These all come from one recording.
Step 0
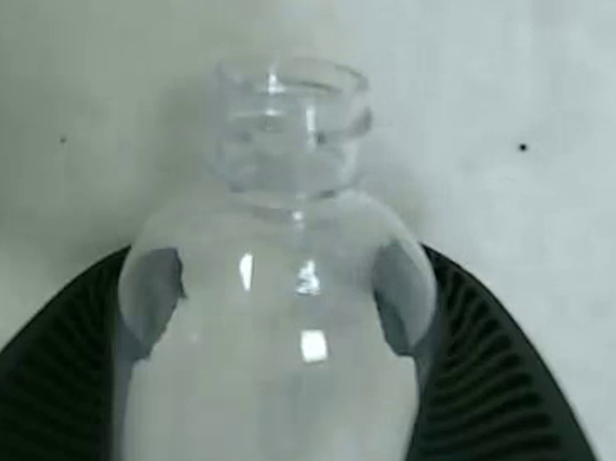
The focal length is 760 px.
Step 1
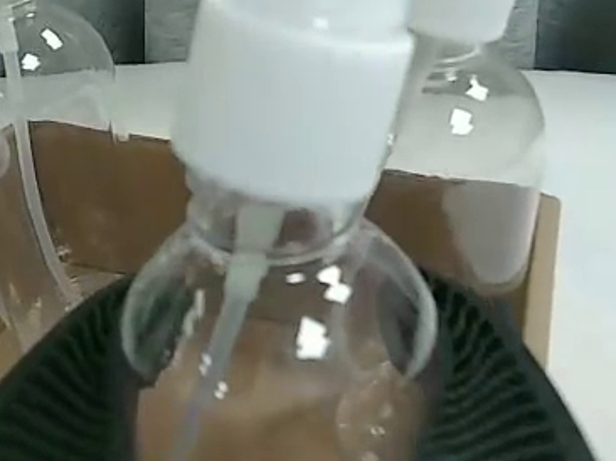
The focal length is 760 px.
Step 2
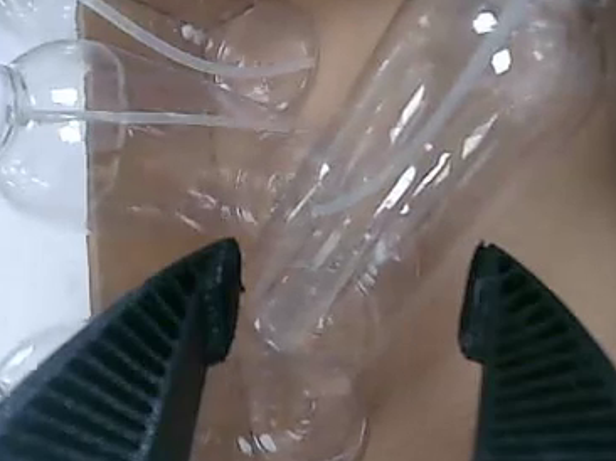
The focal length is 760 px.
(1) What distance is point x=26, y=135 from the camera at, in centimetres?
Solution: 15.2
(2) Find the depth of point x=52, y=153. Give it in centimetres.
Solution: 15.8
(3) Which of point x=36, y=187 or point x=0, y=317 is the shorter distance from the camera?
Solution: point x=36, y=187
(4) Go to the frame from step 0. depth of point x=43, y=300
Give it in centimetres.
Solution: 13.7
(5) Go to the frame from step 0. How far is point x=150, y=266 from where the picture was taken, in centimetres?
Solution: 12.4
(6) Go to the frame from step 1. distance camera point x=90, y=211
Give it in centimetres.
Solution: 23.6
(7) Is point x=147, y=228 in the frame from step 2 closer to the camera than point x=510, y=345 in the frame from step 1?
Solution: No.
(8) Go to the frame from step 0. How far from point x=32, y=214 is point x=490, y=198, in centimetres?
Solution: 7.7
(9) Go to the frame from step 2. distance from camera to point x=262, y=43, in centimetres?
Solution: 24.2
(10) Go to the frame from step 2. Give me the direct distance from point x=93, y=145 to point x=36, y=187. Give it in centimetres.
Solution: 1.5
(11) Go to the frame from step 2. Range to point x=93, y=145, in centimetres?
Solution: 16.5
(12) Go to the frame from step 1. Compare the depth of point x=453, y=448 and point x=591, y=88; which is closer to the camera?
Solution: point x=453, y=448
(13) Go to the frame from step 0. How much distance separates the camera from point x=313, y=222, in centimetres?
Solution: 12.1
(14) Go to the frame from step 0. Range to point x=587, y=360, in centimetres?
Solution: 13.7
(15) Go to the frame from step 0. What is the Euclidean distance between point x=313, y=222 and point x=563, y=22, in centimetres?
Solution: 4.8
